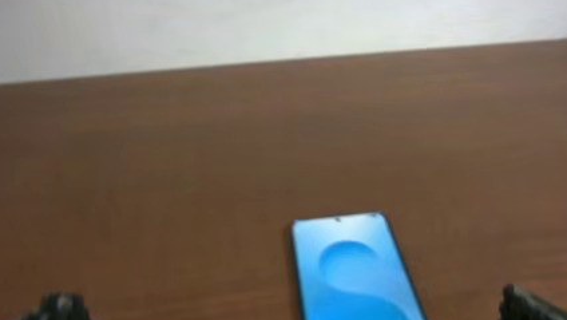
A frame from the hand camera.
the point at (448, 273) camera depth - 306 mm.
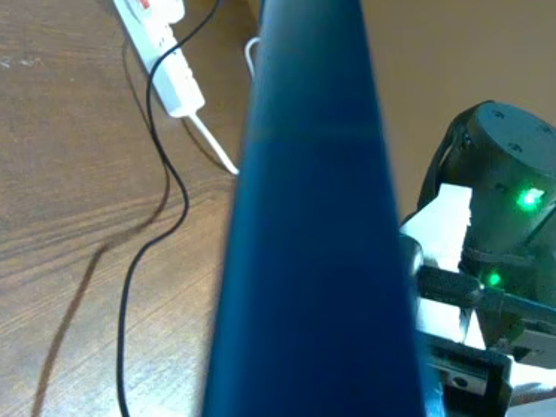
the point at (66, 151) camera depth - 423 mm.
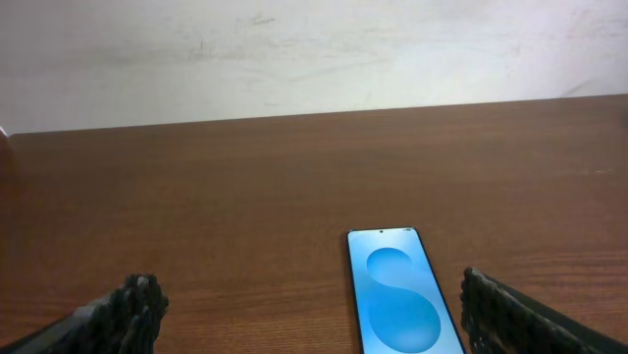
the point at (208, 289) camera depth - 303 mm.
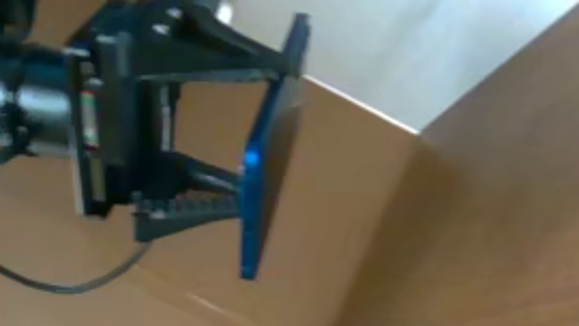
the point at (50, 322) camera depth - 951 mm.
